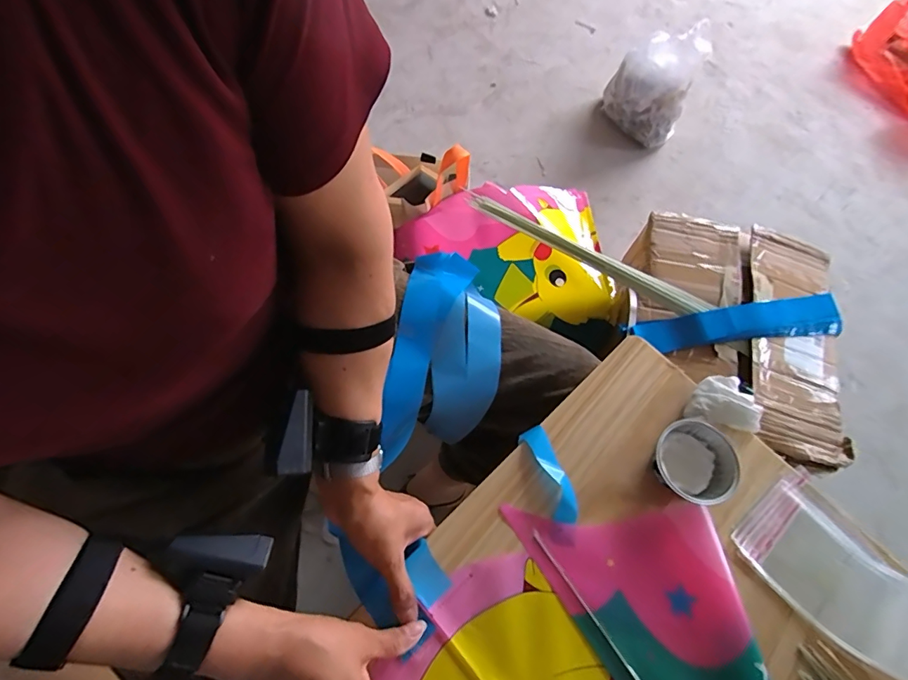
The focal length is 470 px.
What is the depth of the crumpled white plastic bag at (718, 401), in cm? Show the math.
Edge pixels: (688, 400), (761, 416)
Real size ≈ 8.2 cm
Size in pixels = √((761 - 688)² + (416 - 400)²) = 75 px
Distance = focal length × real size / size in pixels = 470 × 8.2 / 75 = 51.4 cm
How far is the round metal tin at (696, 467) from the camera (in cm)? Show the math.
Edge pixels: (696, 418), (696, 504)
Real size ≈ 8.8 cm
Size in pixels = 504 - 418 = 86 px
Distance = focal length × real size / size in pixels = 470 × 8.8 / 86 = 48.1 cm
